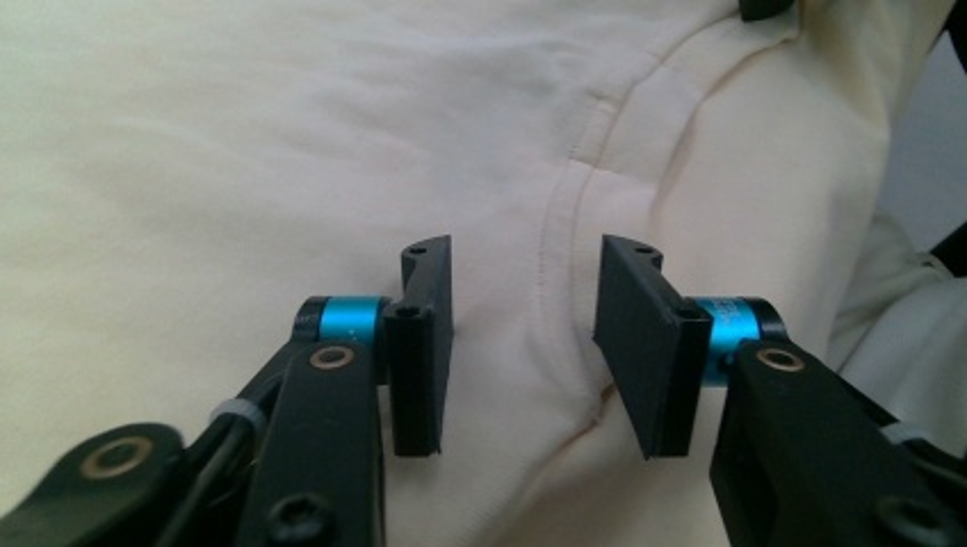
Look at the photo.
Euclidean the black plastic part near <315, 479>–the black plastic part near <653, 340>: 6 cm
